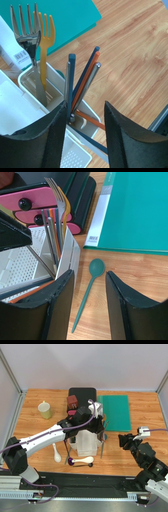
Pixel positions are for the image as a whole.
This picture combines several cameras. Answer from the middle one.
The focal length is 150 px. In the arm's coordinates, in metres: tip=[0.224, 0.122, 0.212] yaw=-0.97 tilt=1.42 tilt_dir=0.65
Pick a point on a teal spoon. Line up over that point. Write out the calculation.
Teal spoon: pixel (95, 269)
Spot straight below the gripper: (121, 310)
Error right in the image ≈ -0.050 m
Error up in the image ≈ 0.099 m
Image right, in the arm's axes = (cos(yaw), sin(yaw)) = (cos(-0.97), sin(-0.97)) = (0.565, -0.825)
Image up, in the arm's axes = (-sin(yaw), cos(yaw)) = (0.825, 0.565)
Move = error right × image right + error up × image up = -0.050 × (0.565, -0.825) + 0.099 × (0.825, 0.565) = (0.053, 0.097) m
Target = tip + move = (0.224, 0.122) + (0.053, 0.097) = (0.277, 0.219) m
Length of the move = √(0.053² + 0.097²) = 0.111 m
Lined up already (within 0.02 m)? 0.111 ≥ 0.02, so no
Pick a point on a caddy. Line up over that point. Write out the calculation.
Caddy: pixel (23, 263)
Spot straight below the gripper: (121, 310)
Error right in the image ≈ -0.231 m
Error up in the image ≈ 0.119 m
Image right, in the arm's axes = (cos(yaw), sin(yaw)) = (cos(-0.97), sin(-0.97)) = (0.565, -0.825)
Image up, in the arm's axes = (-sin(yaw), cos(yaw)) = (0.825, 0.565)
Move = error right × image right + error up × image up = -0.231 × (0.565, -0.825) + 0.119 × (0.825, 0.565) = (-0.032, 0.258) m
Target = tip + move = (0.224, 0.122) + (-0.032, 0.258) = (0.192, 0.380) m
Length of the move = √((-0.032)² + 0.258²) = 0.260 m
Lined up already (within 0.02 m)? 0.260 ≥ 0.02, so no
